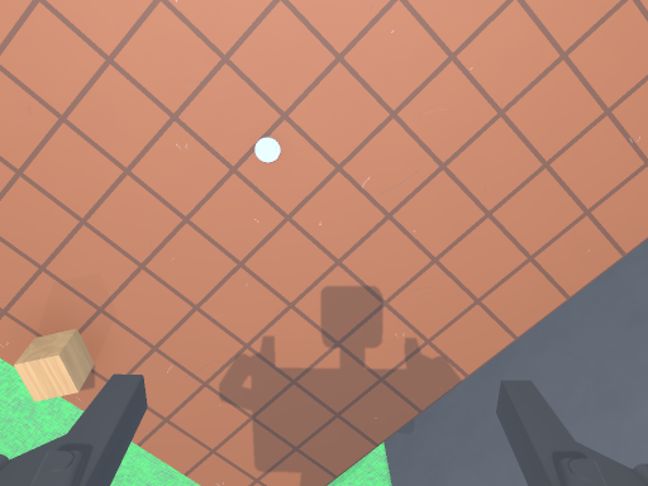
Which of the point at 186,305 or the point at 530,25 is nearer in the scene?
the point at 530,25

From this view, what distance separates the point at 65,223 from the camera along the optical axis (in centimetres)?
41.7

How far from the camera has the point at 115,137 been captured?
15.41 inches

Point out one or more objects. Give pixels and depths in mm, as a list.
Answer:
- coin (267, 149): 397 mm
- cube (55, 365): 424 mm

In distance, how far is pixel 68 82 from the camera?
375 millimetres

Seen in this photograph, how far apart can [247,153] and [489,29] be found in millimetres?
187

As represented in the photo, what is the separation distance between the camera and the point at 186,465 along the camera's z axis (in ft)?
1.704

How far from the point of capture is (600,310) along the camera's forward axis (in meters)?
0.754

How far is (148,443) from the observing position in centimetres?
50.7

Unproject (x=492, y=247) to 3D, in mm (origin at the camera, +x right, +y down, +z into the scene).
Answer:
(134, 4, 437)

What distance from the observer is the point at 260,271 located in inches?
17.28

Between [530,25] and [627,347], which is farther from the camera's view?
[627,347]

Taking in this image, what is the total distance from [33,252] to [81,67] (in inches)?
5.90

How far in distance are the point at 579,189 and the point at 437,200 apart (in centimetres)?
10.9

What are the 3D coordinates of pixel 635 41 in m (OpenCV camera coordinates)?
(0.214, -0.139, 0.377)

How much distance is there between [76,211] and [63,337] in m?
0.108

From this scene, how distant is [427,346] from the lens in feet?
1.554

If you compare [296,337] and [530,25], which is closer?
[530,25]
